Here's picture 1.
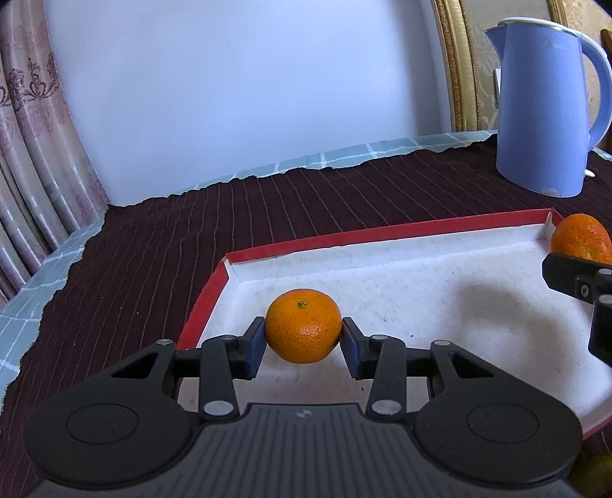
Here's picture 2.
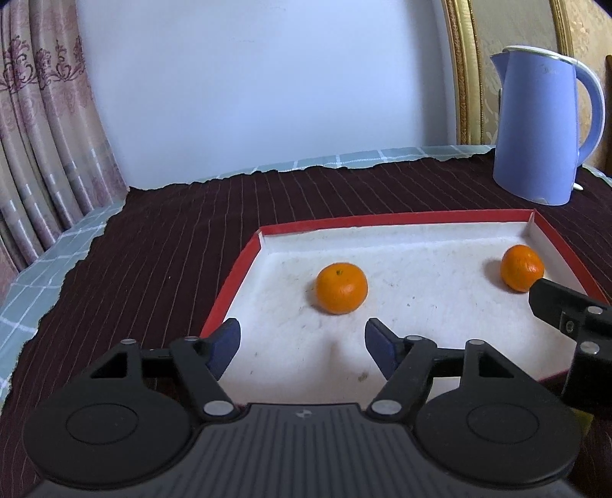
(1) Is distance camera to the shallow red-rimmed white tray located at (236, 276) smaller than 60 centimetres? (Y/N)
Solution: Y
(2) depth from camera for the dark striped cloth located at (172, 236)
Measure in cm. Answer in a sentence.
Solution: I'd say 41.0 centimetres.
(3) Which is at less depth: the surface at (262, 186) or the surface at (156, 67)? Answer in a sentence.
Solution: It's the surface at (262, 186).
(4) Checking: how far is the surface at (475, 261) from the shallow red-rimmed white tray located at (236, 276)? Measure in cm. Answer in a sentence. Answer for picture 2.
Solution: My estimate is 23.0 centimetres.
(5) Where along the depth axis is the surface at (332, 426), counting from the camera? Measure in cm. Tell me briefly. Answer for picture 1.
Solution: Depth: 5.5 centimetres.
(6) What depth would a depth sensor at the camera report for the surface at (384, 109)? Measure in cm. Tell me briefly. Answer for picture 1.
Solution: Maybe 67.7 centimetres.
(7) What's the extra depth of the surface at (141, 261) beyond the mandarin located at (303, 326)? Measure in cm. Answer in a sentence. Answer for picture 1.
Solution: The surface at (141, 261) is farther by 23.2 centimetres.
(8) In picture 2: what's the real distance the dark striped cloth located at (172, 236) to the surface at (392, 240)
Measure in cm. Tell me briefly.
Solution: Somewhere around 31.9 centimetres.
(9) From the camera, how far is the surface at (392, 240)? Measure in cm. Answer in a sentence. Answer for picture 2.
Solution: It's 28.9 centimetres away.
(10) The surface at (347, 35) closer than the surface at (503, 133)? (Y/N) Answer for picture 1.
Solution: N
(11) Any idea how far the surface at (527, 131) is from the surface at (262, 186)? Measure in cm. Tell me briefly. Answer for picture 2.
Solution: About 45.3 centimetres.
